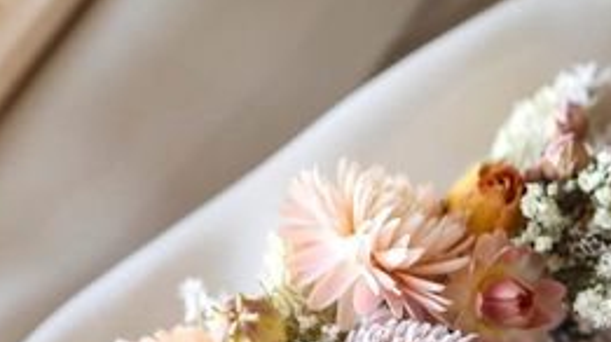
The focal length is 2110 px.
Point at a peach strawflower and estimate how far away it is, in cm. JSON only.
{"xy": [371, 244], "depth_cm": 31.7}
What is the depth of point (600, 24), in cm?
38.0
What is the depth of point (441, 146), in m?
0.38
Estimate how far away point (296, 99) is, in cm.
41.7
